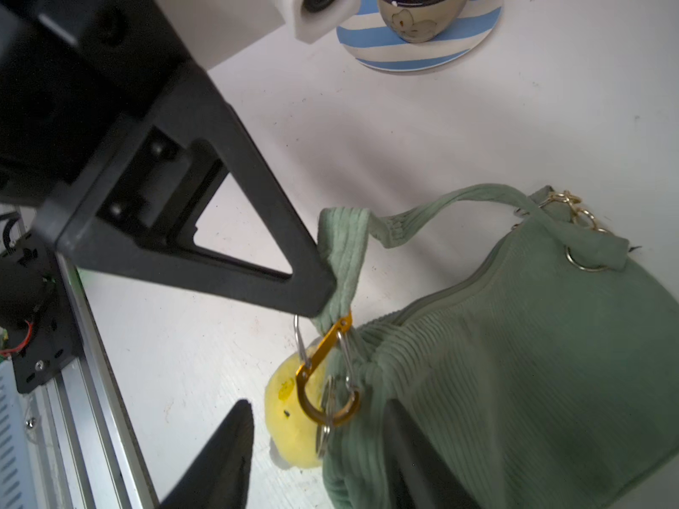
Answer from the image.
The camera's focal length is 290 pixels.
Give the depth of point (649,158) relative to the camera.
0.275 meters
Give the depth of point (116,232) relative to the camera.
0.078 meters
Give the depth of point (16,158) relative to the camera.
0.063 meters
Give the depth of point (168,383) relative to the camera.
0.266 meters
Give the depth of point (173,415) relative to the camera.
0.255 meters
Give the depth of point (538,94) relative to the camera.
0.316 meters
